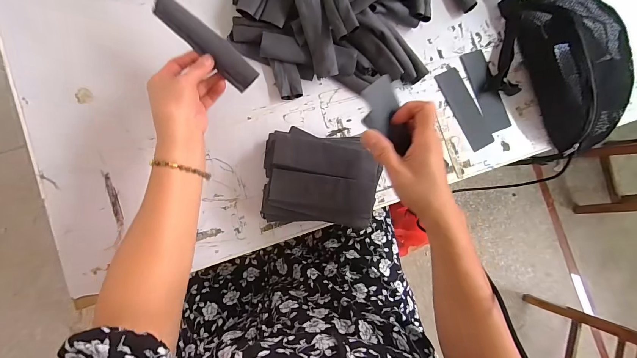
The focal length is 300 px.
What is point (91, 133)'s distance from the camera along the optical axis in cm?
45.5

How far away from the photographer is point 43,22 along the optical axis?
1.507ft

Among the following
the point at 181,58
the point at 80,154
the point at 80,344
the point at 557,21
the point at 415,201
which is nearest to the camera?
the point at 80,344

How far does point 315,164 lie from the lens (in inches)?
16.93

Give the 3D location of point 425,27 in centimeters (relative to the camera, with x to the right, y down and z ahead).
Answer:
(18.9, -26.7, 53.6)

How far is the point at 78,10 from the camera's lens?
1.536ft

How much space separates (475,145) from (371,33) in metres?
0.263

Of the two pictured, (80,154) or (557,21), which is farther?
(557,21)

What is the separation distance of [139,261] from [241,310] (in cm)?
26.2

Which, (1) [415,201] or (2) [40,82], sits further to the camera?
(2) [40,82]

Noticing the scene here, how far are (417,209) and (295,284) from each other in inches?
10.68

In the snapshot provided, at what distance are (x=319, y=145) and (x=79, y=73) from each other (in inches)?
14.98

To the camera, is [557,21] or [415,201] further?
[557,21]

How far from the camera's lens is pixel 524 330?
136.9cm

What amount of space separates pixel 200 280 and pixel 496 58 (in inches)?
26.34

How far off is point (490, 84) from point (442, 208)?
1.112ft

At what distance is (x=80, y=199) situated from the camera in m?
0.444

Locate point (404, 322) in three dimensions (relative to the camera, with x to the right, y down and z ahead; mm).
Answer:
(146, 243, 516)

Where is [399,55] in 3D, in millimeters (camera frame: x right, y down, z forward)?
(128, -197, 486)

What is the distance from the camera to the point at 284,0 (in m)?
0.469

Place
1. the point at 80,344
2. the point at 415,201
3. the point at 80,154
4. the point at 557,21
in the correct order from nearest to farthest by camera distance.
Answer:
the point at 80,344 < the point at 415,201 < the point at 80,154 < the point at 557,21

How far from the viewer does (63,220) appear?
43.7 cm

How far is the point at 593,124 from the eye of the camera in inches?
19.67
